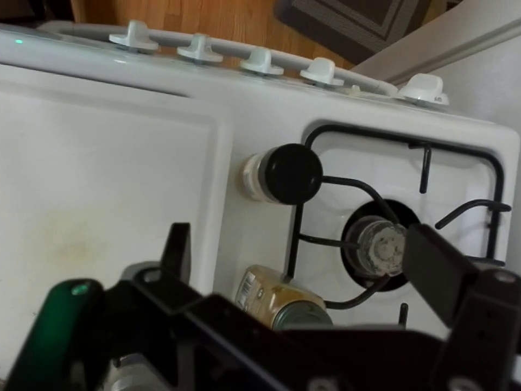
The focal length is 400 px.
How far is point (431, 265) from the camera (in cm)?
13.9
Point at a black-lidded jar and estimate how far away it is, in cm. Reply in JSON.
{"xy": [293, 174], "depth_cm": 29.4}
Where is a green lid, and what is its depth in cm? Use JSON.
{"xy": [304, 316], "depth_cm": 28.9}
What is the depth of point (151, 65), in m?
0.36
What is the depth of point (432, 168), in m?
0.45
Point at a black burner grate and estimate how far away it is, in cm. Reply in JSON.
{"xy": [499, 180], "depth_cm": 48.3}
